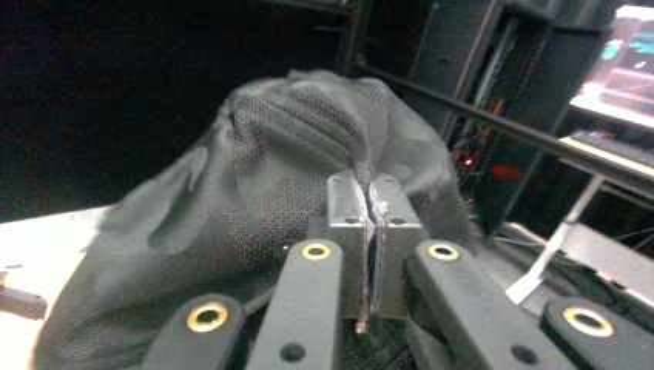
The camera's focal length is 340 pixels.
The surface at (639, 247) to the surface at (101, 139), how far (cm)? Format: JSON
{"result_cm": 208}
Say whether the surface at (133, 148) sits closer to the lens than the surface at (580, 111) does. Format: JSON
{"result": true}
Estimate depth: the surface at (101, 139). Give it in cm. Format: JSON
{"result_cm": 103}
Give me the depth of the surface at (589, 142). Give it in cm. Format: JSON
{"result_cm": 114}
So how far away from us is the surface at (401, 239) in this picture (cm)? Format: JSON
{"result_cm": 8}
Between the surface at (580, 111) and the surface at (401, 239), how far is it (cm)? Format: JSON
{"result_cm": 167}
